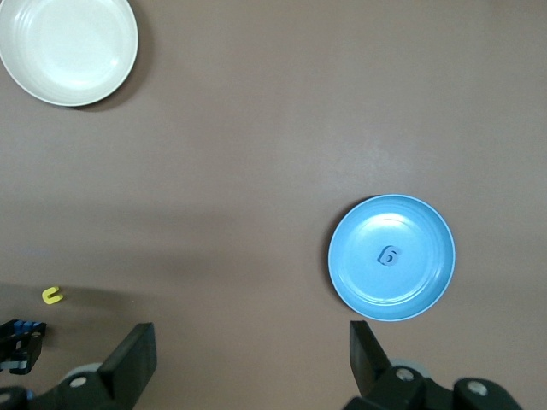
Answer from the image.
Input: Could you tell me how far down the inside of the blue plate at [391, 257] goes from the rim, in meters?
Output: 0.017 m
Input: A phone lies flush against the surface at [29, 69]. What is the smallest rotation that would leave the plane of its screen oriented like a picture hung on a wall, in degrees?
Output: 66 deg
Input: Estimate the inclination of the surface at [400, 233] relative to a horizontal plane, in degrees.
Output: 0 deg
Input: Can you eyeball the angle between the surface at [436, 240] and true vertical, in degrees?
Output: 66 deg
